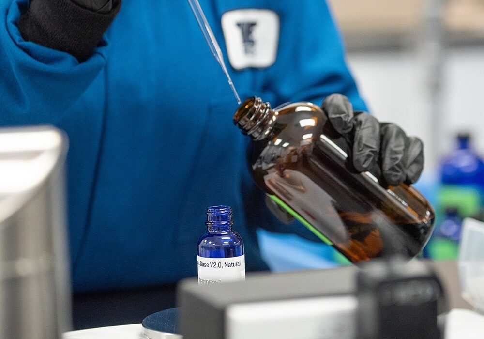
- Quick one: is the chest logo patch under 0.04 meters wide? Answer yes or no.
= no
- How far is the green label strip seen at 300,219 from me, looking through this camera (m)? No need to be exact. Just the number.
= 0.68
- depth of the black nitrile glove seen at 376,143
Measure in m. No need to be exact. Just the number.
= 0.67
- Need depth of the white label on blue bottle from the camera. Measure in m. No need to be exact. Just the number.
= 0.59
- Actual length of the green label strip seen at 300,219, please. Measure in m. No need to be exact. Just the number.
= 0.06
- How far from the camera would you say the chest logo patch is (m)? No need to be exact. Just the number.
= 0.89
